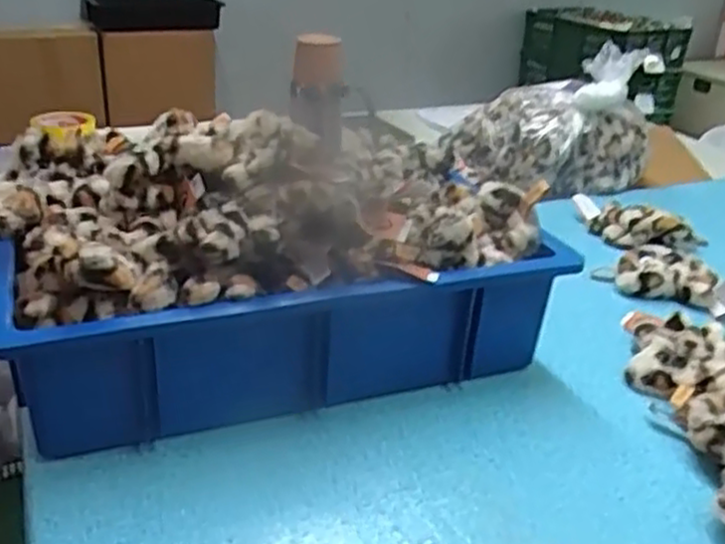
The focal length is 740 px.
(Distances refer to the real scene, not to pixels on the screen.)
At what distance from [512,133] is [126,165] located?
684 mm

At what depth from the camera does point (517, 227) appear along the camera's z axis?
632 mm

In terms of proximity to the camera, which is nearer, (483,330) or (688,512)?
(688,512)

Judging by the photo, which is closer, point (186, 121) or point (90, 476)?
point (90, 476)

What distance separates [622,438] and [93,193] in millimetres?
454

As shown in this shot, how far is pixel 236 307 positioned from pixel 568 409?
291 mm

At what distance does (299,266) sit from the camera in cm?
55.0

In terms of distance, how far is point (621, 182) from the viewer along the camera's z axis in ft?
3.51

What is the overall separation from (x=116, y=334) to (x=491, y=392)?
0.32 m

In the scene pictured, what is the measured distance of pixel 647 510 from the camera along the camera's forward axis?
522 millimetres

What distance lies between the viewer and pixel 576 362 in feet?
2.26

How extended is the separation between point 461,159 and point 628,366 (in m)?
0.52

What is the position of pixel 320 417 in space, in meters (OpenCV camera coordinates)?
(-0.033, 0.114, 0.584)

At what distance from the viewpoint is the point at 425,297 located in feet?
1.84

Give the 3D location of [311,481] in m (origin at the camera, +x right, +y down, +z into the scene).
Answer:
(-0.035, 0.146, 0.517)

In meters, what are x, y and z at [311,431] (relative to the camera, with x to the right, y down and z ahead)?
(-0.039, 0.122, 0.571)

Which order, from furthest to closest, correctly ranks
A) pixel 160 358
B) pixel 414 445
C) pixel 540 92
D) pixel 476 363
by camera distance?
pixel 540 92, pixel 476 363, pixel 414 445, pixel 160 358

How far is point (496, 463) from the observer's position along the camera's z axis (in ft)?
1.82

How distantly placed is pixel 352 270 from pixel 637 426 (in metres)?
0.26

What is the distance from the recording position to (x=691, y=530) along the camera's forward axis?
1.674 ft

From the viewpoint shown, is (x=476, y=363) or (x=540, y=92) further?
(x=540, y=92)

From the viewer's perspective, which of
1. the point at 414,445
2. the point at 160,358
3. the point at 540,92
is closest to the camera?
the point at 160,358

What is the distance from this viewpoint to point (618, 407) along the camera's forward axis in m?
0.62
